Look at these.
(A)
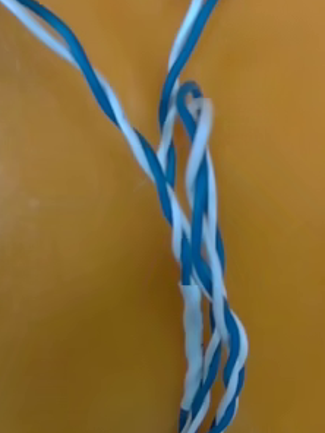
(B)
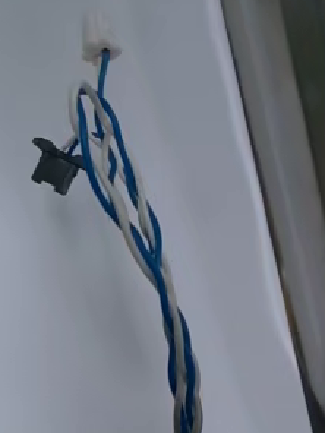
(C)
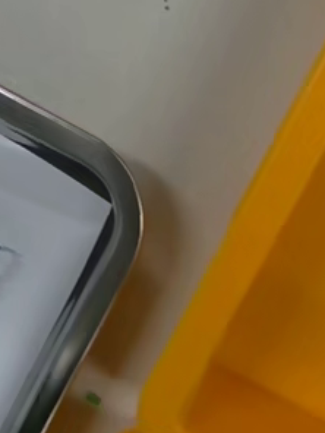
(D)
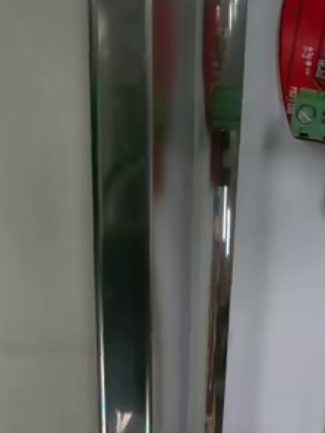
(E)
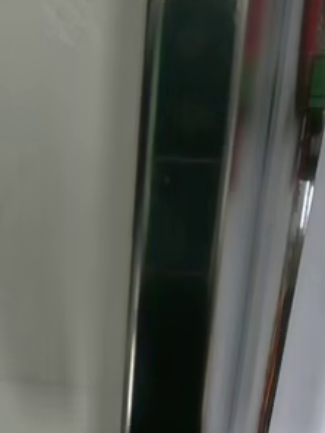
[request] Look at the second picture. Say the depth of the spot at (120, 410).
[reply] ~196mm.
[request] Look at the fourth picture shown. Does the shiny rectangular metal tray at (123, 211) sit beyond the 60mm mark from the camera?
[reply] Yes.
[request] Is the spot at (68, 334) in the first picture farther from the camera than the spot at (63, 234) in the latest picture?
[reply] No.
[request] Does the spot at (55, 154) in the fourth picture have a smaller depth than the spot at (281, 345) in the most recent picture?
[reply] No.
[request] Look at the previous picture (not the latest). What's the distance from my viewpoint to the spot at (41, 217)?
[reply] ~144mm.
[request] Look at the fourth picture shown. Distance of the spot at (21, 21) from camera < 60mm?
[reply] No.
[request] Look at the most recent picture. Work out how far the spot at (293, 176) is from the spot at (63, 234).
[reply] ~43mm.
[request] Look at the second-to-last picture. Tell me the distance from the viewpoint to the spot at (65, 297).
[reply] ~148mm.
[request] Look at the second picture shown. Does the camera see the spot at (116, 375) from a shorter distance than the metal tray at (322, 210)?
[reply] No.
